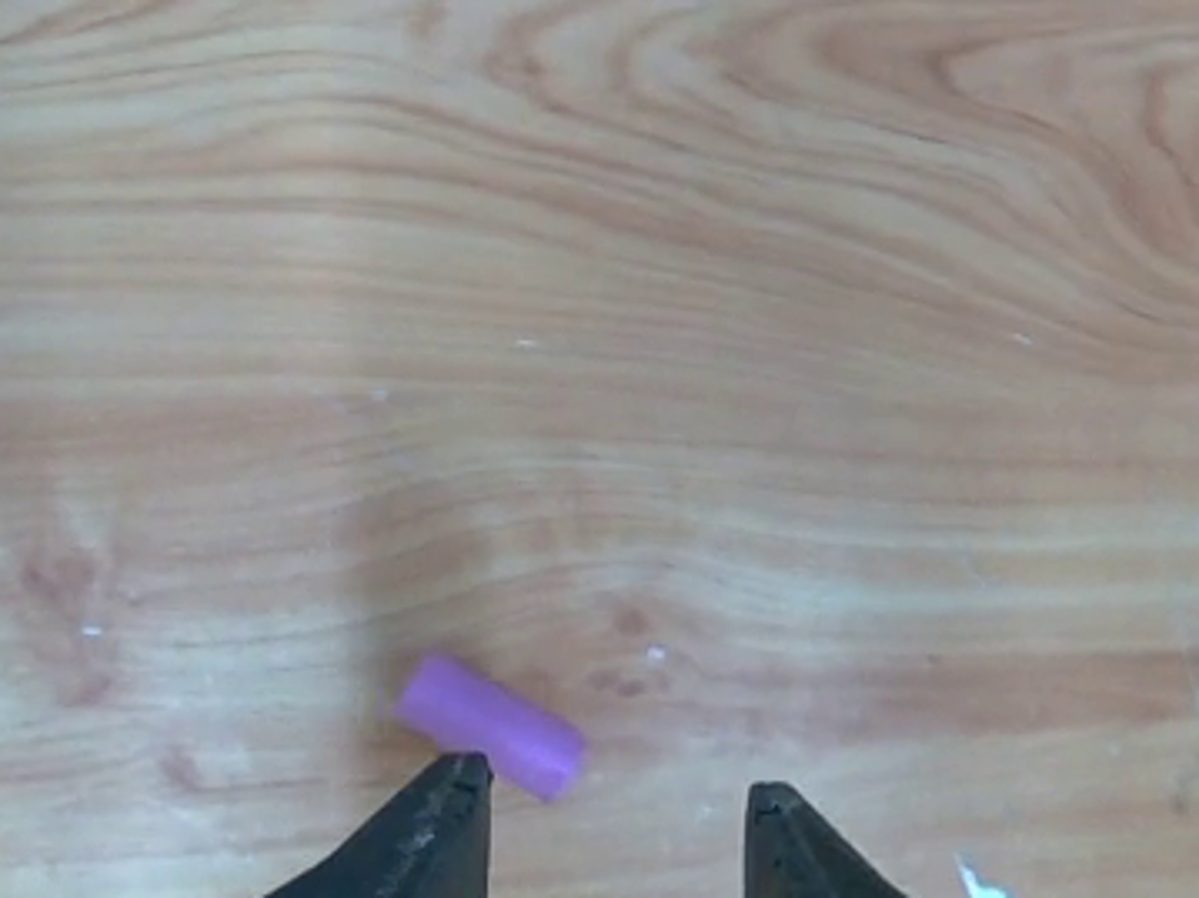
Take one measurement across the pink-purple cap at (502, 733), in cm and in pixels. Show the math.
Actual span ~ 3.2 cm
Opposite edges: (409, 682), (575, 774)
Apparent span = sqrt((575 - 409)**2 + (774 - 682)**2) = 190 px
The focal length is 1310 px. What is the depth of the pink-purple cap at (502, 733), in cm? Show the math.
Depth = focal length * actual span / apparent span = 1310 * 3.2 / 190 = 22.1 cm
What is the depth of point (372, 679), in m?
0.216
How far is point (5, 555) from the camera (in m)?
0.205
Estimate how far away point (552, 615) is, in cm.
22.1
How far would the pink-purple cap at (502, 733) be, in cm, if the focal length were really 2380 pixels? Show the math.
Depth = focal length * actual span / apparent span = 2380 * 3.2 / 190 = 40.1 cm
